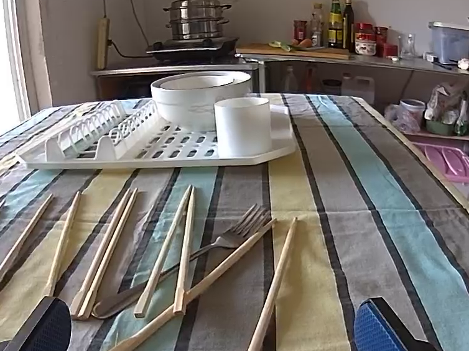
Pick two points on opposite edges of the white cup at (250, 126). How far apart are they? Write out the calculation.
Real span ≈ 6.4 cm
Opposite edges: (216, 128), (270, 125)
Span in the image = sqrt((270 - 216)^2 + (128 - 125)^2) = 54 px
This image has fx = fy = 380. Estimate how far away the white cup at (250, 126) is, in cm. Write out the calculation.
Distance from the camera = focal length * real span / span in the image = 380 * 6.4 / 54 = 45.0 cm
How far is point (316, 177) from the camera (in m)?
0.420
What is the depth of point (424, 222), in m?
0.317
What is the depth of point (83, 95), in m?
1.566
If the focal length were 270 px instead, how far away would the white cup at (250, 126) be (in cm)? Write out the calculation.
Distance from the camera = focal length * real span / span in the image = 270 * 6.4 / 54 = 32.0 cm
